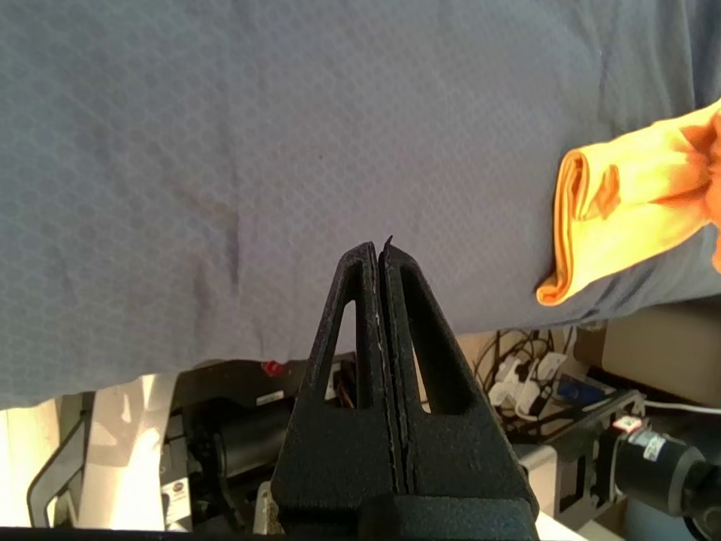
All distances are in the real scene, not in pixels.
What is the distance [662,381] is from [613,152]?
1094 mm

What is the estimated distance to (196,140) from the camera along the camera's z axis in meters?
0.21

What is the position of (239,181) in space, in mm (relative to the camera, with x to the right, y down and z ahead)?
(-57, -42, 227)

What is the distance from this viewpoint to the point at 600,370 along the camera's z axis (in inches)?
54.88

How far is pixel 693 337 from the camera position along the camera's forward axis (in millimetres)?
1190

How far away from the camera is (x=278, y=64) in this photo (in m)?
0.23

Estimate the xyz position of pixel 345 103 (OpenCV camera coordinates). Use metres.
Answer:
(-0.008, -0.086, 0.254)

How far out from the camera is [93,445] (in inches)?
20.80

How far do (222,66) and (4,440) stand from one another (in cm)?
69.7

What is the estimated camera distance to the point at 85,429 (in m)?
0.53

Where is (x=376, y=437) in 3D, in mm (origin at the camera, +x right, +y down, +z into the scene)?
(2, 27, 78)

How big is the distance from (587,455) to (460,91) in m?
0.47

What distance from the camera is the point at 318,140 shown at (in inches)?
9.80

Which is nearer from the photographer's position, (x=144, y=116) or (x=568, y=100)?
(x=144, y=116)

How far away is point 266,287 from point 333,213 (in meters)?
0.06

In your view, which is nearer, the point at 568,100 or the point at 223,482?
the point at 568,100

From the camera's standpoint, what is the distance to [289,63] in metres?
0.23

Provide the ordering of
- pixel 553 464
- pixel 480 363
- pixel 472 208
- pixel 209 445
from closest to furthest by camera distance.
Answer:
pixel 472 208 < pixel 553 464 < pixel 209 445 < pixel 480 363

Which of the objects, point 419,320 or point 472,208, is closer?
point 419,320

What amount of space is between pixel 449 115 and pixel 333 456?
0.27m

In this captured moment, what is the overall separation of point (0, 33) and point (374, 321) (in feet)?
0.54

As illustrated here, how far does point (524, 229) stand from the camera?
37.7 cm

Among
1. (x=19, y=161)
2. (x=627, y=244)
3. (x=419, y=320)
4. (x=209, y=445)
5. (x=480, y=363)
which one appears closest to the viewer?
(x=419, y=320)
